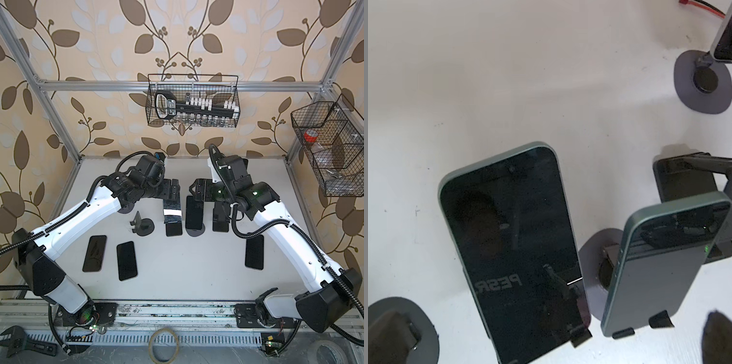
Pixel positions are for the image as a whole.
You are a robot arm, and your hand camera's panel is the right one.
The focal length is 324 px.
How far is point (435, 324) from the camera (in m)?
0.30
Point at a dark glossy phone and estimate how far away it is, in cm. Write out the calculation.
Location: (515, 249)
Opposite edges: (467, 282), (575, 243)
Apparent span = √((575 - 467)² + (282 - 243)²) = 115 px
Actual span ≈ 7.1 cm
Depth = focal length · actual span / apparent span = 324 · 7.1 / 115 = 20.0 cm
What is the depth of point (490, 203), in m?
0.19
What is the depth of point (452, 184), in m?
0.17
